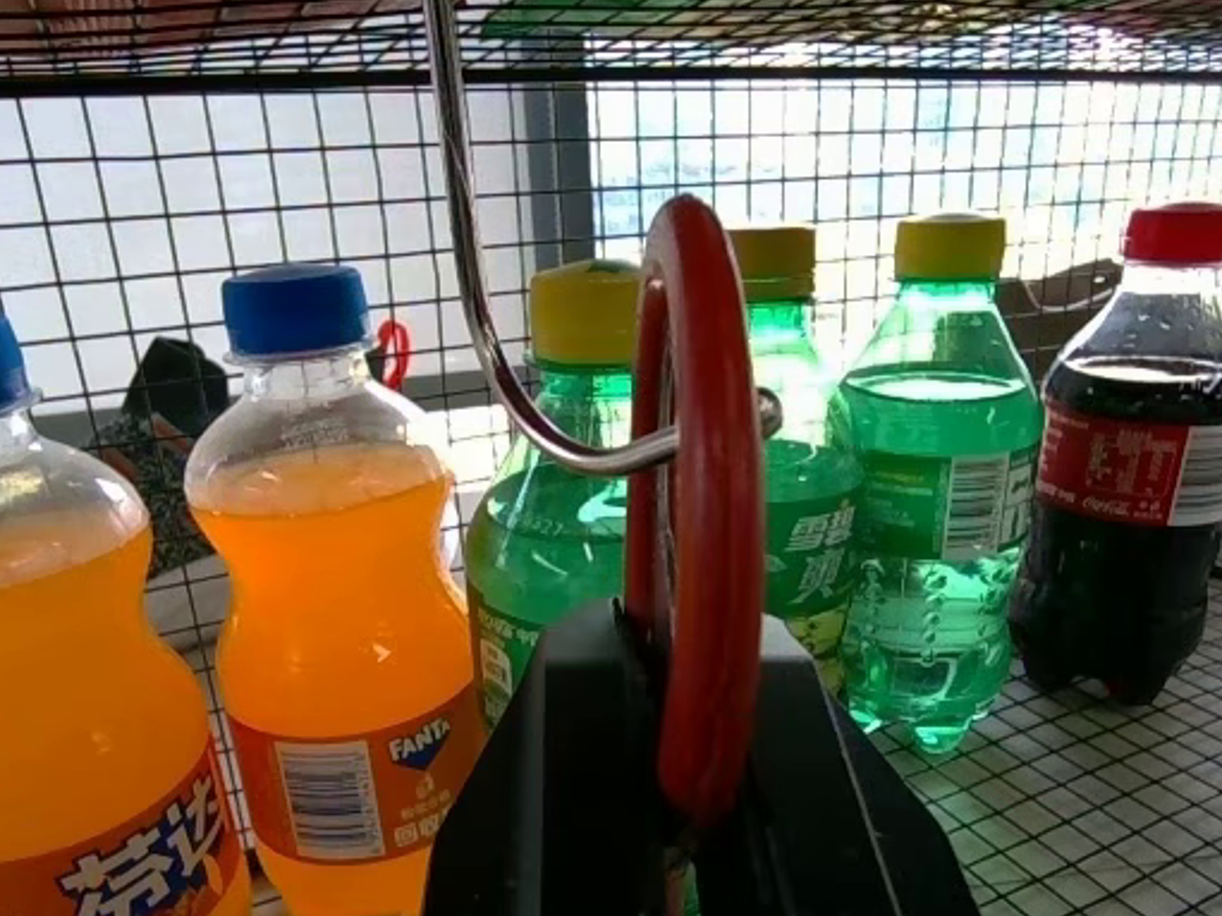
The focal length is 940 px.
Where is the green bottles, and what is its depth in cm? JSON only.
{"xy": [881, 489], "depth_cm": 26.8}
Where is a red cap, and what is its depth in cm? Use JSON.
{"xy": [1182, 235], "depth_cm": 28.1}
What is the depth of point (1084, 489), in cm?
29.8
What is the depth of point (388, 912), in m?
0.231
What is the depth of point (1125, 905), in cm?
23.6
